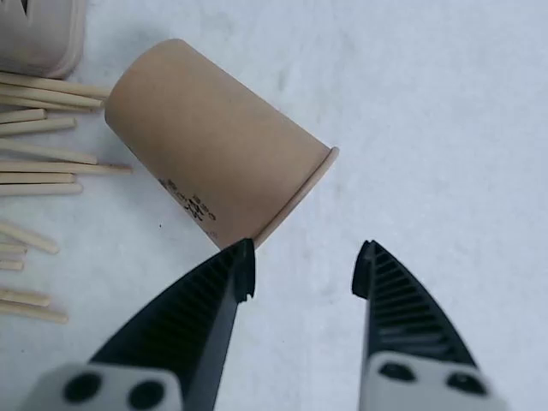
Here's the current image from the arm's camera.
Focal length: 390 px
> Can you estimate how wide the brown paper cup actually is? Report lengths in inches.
2.1 in
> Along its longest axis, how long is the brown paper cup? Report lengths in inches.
3.4 in
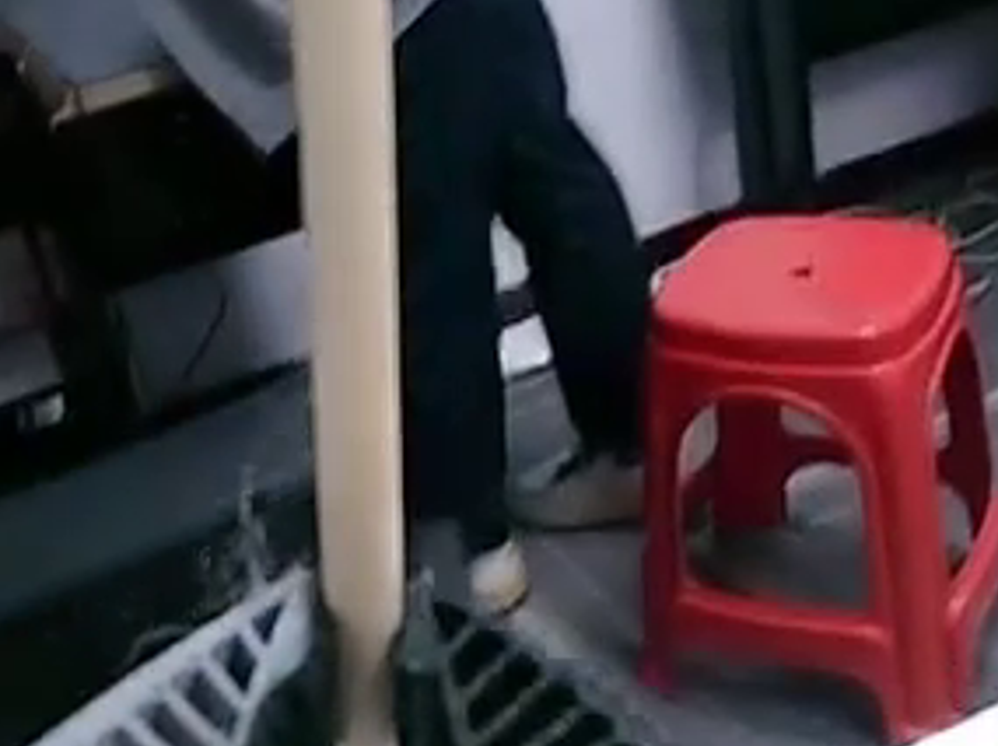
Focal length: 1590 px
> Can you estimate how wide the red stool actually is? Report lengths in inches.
14.7 in
